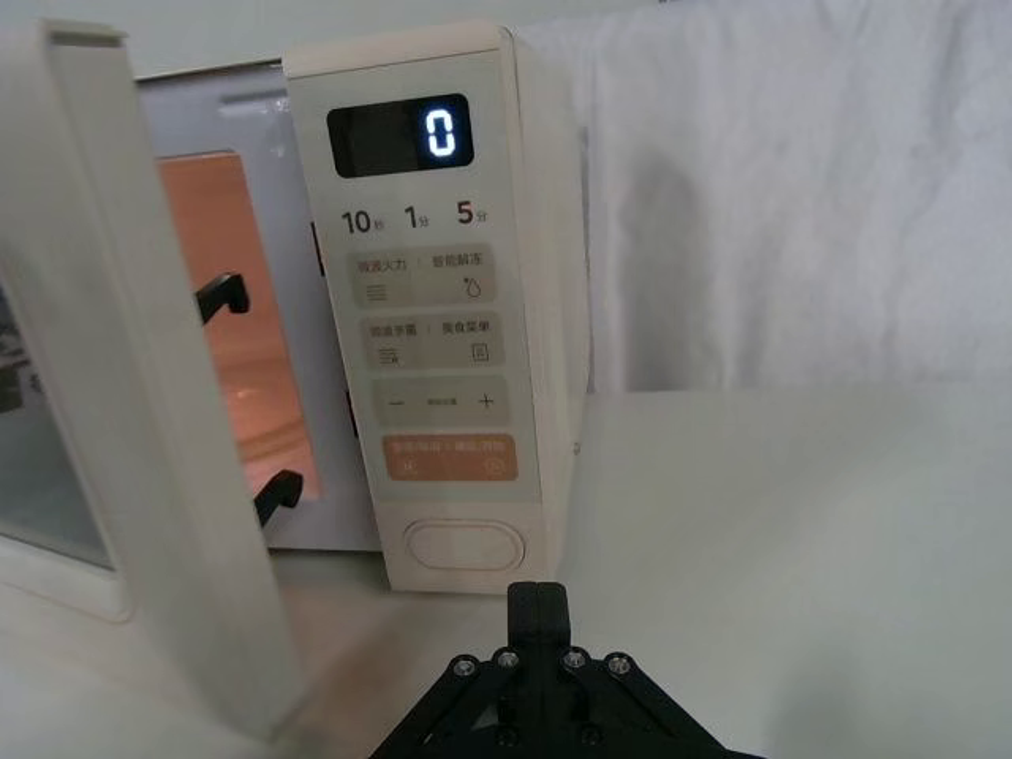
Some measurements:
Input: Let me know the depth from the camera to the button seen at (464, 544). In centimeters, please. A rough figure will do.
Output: Its depth is about 29 centimeters.
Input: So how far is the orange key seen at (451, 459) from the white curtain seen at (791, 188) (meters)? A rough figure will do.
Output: roughly 0.42 meters
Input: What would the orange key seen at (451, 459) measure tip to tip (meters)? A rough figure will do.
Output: I make the orange key seen at (451, 459) about 0.06 meters.
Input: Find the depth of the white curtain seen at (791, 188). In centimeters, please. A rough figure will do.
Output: It's about 52 centimeters away.
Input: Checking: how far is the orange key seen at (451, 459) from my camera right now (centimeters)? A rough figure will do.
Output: 27 centimeters, roughly.
